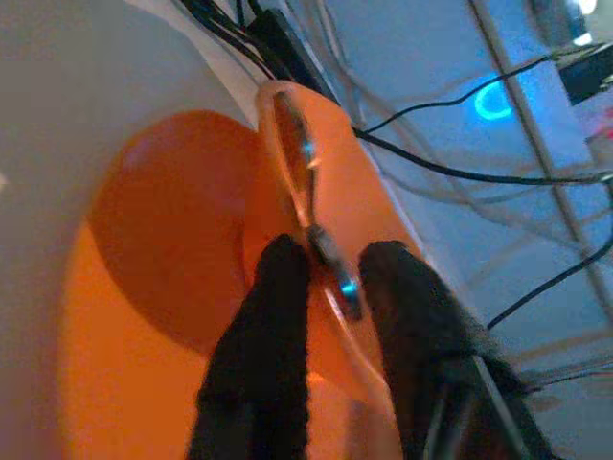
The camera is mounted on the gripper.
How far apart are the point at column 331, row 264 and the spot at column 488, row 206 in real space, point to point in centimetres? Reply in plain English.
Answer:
42.2cm
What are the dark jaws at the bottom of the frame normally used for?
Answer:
They're for gripping and holding objects.
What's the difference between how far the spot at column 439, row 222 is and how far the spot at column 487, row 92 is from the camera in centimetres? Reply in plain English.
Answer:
Depth difference is 8.0cm.
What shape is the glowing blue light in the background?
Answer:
A ring
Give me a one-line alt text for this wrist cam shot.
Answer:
Blurry view of dark gripper fingers over an orange object, with black cables in the background.
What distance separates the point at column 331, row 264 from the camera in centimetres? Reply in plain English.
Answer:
Roughly 9.8cm from the viewpoint.
